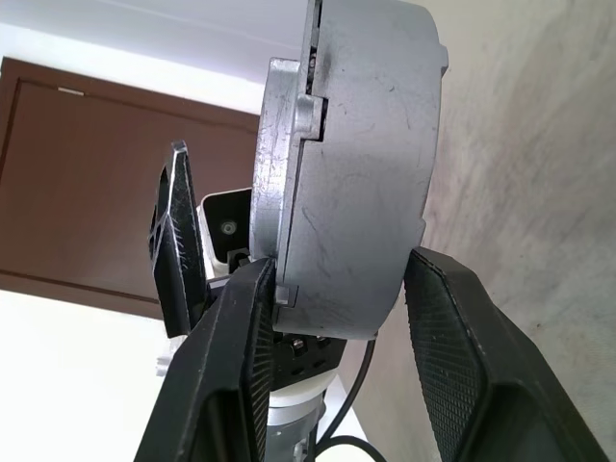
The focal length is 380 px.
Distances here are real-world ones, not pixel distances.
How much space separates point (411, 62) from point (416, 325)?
62mm

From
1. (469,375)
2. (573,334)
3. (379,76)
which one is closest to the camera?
(469,375)

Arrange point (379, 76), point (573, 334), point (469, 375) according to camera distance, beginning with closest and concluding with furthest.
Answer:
point (469, 375) → point (379, 76) → point (573, 334)

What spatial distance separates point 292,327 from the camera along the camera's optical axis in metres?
0.097

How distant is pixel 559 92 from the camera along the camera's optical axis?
0.177 metres

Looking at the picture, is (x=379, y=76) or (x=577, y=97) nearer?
(x=379, y=76)

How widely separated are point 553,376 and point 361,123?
60 millimetres

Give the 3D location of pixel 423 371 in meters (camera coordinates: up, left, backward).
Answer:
(-0.031, -0.026, -0.083)

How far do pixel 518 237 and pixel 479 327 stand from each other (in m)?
0.153

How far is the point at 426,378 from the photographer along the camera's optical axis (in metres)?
0.081

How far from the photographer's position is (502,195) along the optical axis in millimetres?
215

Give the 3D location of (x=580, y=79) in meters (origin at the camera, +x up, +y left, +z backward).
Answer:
(0.067, -0.122, -0.165)

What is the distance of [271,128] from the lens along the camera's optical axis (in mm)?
94

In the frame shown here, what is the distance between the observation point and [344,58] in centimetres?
8.6

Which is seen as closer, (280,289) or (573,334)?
(280,289)

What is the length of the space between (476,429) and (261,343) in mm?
39

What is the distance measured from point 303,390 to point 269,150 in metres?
0.137

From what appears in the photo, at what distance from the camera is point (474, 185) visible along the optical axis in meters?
0.246

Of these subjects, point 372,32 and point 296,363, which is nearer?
point 372,32

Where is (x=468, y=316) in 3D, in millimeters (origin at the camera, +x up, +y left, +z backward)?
(-15, -29, -68)

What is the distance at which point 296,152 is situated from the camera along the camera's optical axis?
0.083 metres

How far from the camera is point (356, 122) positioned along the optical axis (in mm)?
84

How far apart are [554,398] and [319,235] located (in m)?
0.052
